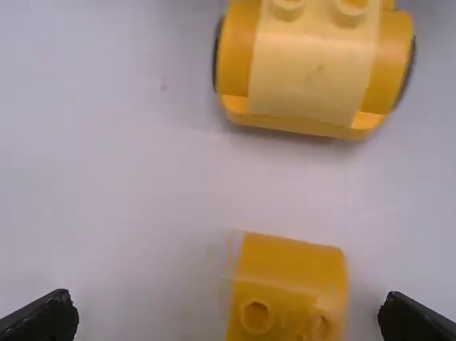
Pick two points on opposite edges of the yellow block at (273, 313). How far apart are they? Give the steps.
Physical size ≈ 3.0 cm
Endpoints: (230, 308), (345, 323)
Size in pixels = √((345 - 230)² + (323 - 308)²) = 116 px
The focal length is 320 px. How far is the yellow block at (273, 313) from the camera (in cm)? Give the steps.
Depth = focal length · physical size / size in pixels = 320 · 3.0 / 116 = 8.3 cm
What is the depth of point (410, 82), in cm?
11.7
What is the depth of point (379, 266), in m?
0.105
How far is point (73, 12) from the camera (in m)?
0.141
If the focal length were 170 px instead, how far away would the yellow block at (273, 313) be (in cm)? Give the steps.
Depth = focal length · physical size / size in pixels = 170 · 3.0 / 116 = 4.4 cm
